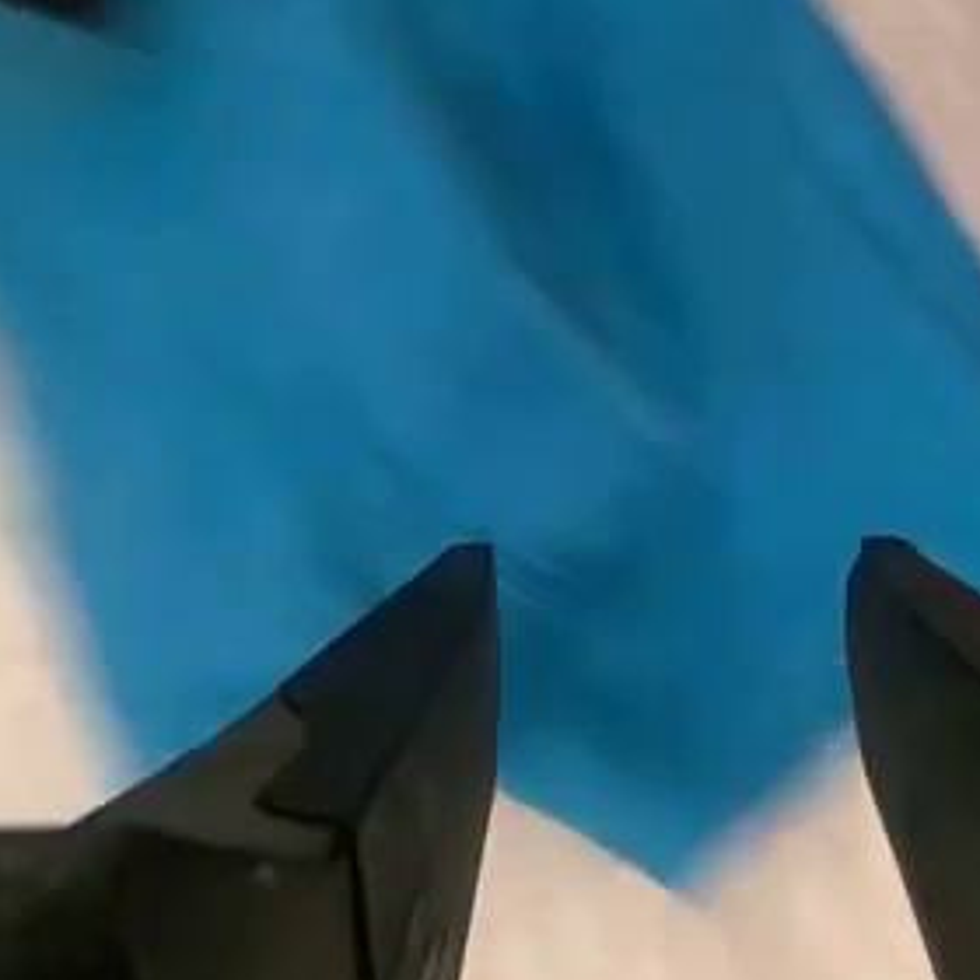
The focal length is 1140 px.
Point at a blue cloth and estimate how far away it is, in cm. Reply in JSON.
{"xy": [463, 253], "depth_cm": 19.9}
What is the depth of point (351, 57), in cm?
20.3
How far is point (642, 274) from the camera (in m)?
0.201
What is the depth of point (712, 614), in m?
0.192
